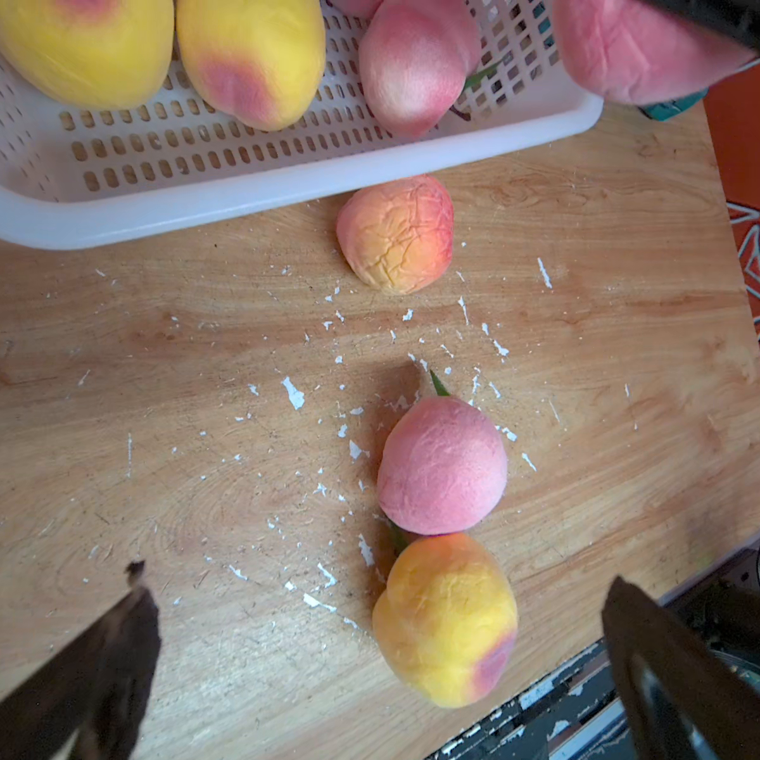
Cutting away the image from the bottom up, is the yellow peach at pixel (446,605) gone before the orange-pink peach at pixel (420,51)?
Yes.
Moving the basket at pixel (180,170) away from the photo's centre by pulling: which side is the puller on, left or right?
Left.
